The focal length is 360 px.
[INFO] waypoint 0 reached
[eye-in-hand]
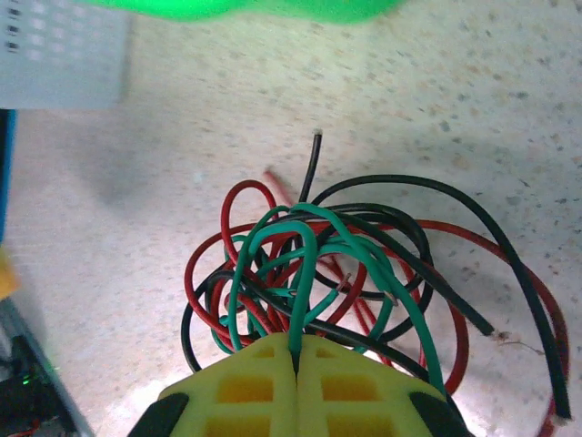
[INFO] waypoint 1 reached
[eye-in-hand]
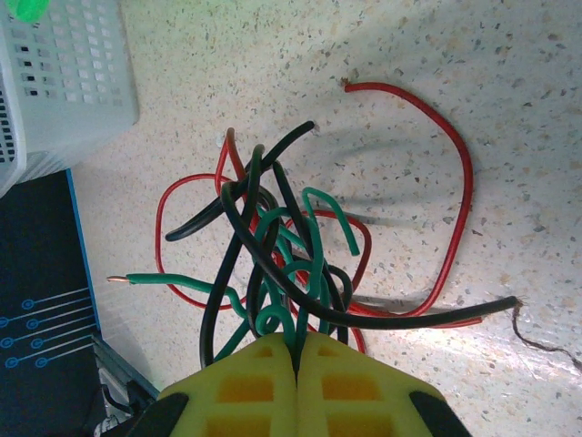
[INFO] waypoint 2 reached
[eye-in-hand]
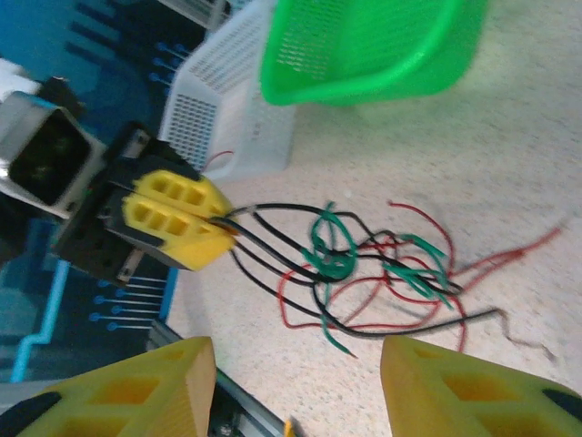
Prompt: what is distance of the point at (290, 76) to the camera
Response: Close to 45.6 cm.

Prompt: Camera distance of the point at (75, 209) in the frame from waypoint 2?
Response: The depth is 20.4 cm.

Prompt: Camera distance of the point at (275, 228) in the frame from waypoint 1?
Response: Depth: 10.4 cm.

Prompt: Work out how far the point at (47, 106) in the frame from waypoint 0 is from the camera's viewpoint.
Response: That's 27.5 cm.

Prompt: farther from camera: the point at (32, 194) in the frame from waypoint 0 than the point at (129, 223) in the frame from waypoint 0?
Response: yes

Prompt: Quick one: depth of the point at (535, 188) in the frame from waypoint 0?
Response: The camera is 12.9 cm from the point at (535, 188) in the frame from waypoint 0.

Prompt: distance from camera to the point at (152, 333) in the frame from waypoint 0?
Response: The point at (152, 333) in the frame from waypoint 0 sits about 28.6 cm away.

